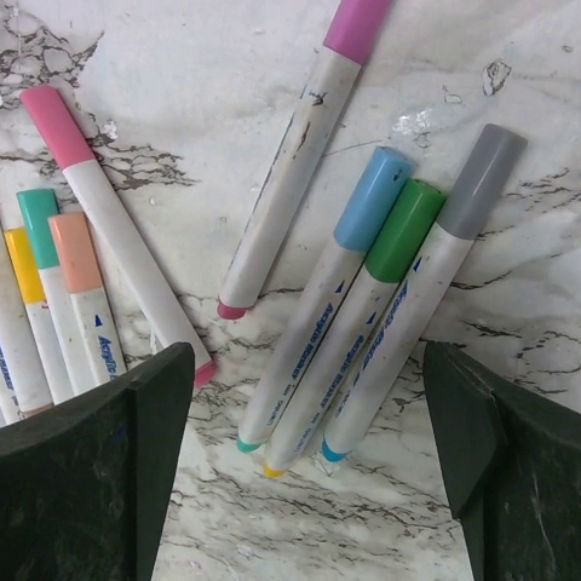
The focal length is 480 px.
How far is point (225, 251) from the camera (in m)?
0.17
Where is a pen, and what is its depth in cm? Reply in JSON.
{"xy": [350, 36], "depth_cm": 13.3}
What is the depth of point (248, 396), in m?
0.19
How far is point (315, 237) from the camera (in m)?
0.16
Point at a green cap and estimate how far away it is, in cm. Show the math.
Pixel: (409, 220)
Edge pixels: (377, 280), (429, 185)
Size in pixels = sqrt((429 - 377)**2 + (280 - 185)**2) = 108 px
Real size ~ 3.2 cm
Depth = focal length * real size / size in pixels = 480 * 3.2 / 108 = 14.2 cm
